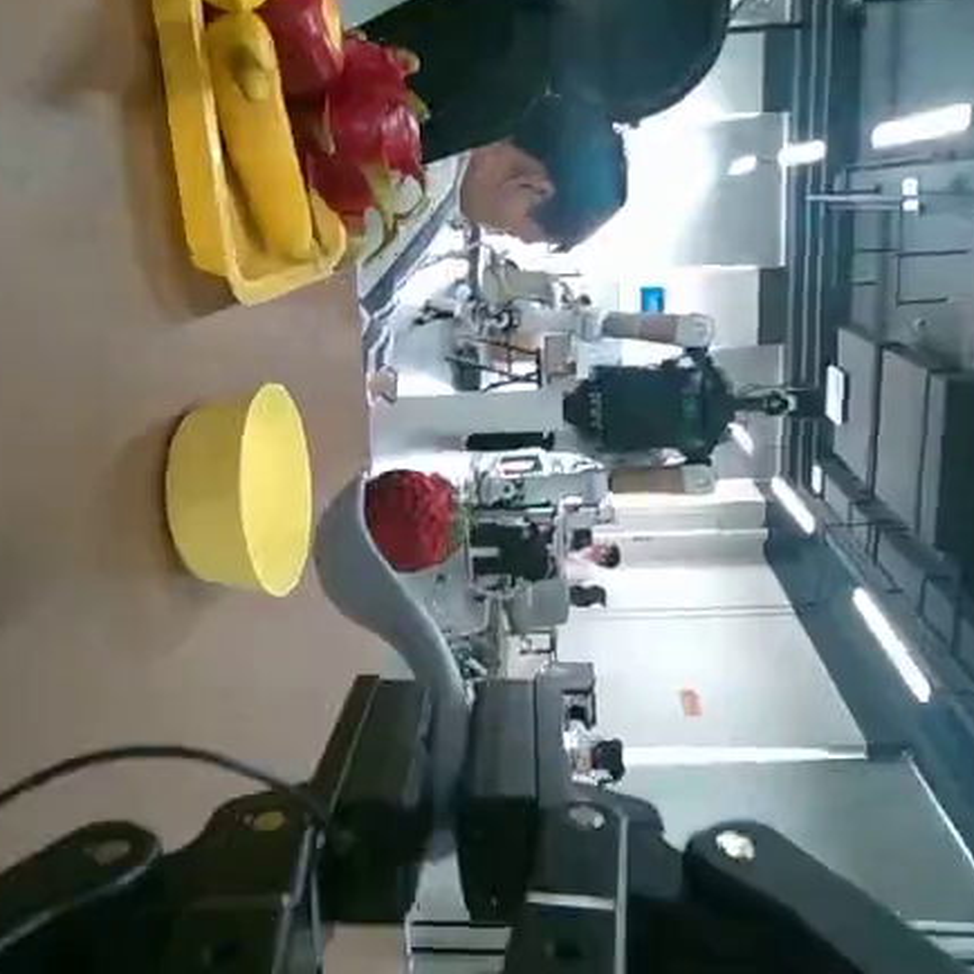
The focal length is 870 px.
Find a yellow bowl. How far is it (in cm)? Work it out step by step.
Pixel: (239, 463)
Opposite edges: (239, 402), (239, 586)
Apparent span = 586 - 402 = 184 px
Actual span: about 9.6 cm
Depth = focal length * actual span / apparent span = 870 * 9.6 / 184 = 45.4 cm
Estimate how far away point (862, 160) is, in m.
6.902
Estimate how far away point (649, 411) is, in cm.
239.6
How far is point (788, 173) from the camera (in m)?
6.940
